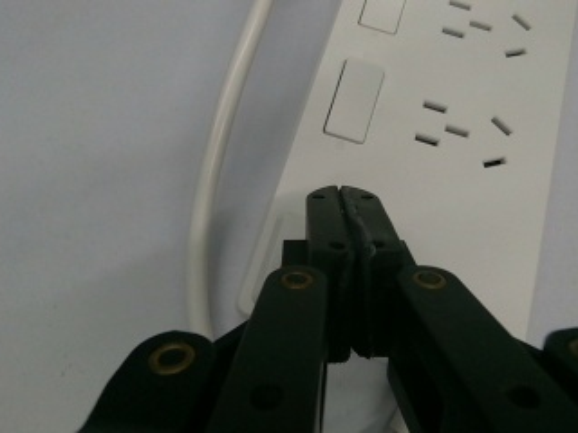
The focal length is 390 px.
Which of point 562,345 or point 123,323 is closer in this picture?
point 562,345

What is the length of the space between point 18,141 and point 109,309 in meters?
0.07

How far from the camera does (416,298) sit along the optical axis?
0.225ft

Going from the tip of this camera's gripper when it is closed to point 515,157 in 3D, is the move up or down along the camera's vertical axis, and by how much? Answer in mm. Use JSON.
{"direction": "up", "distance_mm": 26}

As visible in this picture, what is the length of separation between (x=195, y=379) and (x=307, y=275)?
0.03 metres

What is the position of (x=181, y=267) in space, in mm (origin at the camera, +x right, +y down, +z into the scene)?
(-38, 18, 141)

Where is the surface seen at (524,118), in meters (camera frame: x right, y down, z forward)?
(0.081, -0.034, 0.129)

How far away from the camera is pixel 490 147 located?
12.6cm

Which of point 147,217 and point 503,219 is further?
point 147,217

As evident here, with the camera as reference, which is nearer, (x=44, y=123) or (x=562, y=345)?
(x=562, y=345)

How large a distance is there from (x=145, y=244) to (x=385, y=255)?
0.10 metres

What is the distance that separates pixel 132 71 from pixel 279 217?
93 millimetres

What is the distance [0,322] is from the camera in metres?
0.14

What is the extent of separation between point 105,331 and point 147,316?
0.047 ft

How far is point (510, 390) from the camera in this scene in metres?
0.05

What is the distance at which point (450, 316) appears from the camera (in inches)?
2.51

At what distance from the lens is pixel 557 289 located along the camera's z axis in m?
0.14

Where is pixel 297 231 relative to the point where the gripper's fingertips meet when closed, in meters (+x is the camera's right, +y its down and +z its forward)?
(-0.014, -0.002, 0.003)

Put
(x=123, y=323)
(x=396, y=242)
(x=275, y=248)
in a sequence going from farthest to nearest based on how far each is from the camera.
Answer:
(x=123, y=323)
(x=275, y=248)
(x=396, y=242)

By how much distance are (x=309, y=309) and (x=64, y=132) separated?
133 mm

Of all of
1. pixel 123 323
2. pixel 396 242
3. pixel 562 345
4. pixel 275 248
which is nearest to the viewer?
pixel 562 345

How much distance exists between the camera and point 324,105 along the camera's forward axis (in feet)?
0.42

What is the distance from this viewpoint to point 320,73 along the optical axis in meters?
0.13

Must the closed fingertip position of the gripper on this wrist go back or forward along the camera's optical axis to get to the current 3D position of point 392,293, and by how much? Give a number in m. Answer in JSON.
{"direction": "back", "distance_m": 0.034}

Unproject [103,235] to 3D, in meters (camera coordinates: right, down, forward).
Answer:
(-0.066, 0.007, 0.144)

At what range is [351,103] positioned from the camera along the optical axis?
0.13 metres

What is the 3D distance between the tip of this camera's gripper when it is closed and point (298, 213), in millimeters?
17
